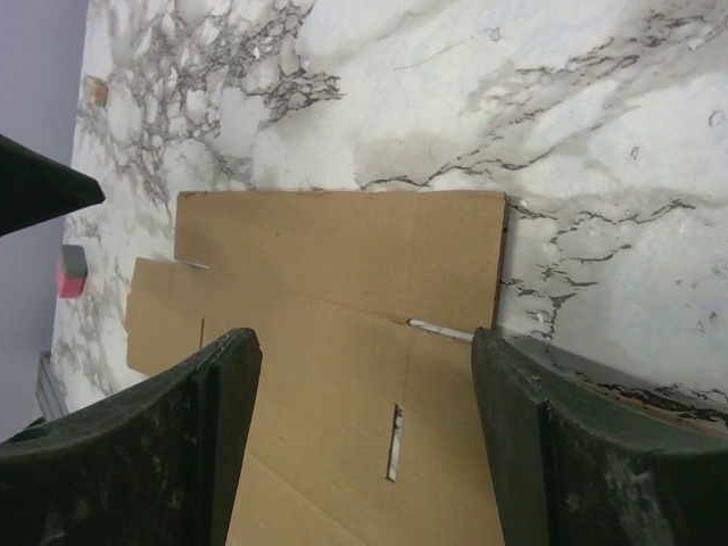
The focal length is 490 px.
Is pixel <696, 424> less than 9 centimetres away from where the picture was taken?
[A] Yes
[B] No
B

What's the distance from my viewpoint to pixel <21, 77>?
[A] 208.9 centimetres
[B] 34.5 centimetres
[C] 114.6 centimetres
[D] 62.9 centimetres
D

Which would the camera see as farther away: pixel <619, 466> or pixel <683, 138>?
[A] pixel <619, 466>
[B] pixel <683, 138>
B

